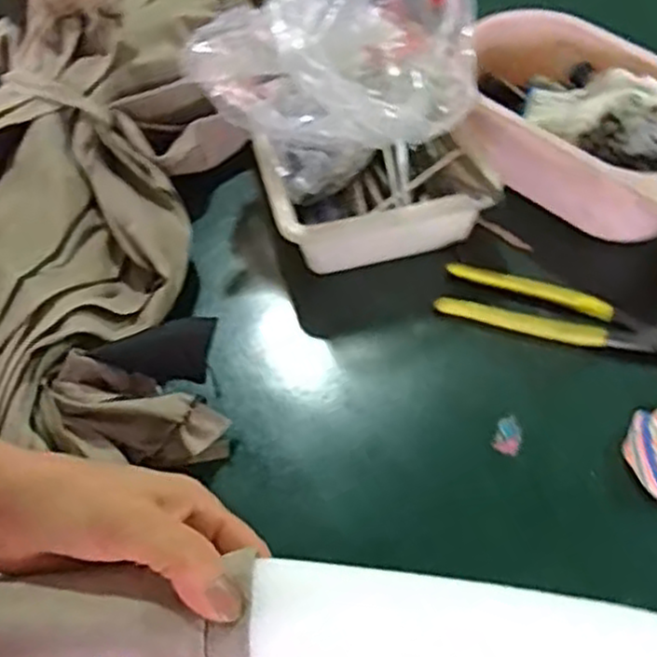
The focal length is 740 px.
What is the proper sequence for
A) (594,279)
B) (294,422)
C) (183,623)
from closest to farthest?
(183,623) < (294,422) < (594,279)

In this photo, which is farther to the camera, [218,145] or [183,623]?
[218,145]

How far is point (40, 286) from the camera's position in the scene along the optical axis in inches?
22.98

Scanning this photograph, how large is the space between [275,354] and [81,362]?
15.2 cm

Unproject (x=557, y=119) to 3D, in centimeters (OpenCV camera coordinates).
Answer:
(19.3, -17.4, 62.9)

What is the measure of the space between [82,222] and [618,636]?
1.690 feet

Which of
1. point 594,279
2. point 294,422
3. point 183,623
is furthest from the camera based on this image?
point 594,279

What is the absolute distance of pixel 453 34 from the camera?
60.5 cm

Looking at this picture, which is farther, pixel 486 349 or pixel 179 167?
pixel 179 167

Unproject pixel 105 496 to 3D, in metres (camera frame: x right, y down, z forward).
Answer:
(-0.089, 0.067, 0.300)

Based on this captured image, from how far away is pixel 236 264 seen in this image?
657 millimetres

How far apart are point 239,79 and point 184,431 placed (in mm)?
277

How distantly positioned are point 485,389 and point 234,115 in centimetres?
29.7

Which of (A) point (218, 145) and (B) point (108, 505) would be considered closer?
(B) point (108, 505)

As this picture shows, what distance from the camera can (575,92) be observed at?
0.65 m

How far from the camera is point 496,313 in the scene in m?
0.61

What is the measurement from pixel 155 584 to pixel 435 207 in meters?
0.38

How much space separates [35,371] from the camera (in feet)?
1.70

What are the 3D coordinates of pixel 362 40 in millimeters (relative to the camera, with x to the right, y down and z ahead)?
(28, -223, 607)

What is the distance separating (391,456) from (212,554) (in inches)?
10.73

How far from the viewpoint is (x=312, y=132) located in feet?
1.95

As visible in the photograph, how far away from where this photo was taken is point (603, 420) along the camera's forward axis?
0.54 m

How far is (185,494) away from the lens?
0.33 meters
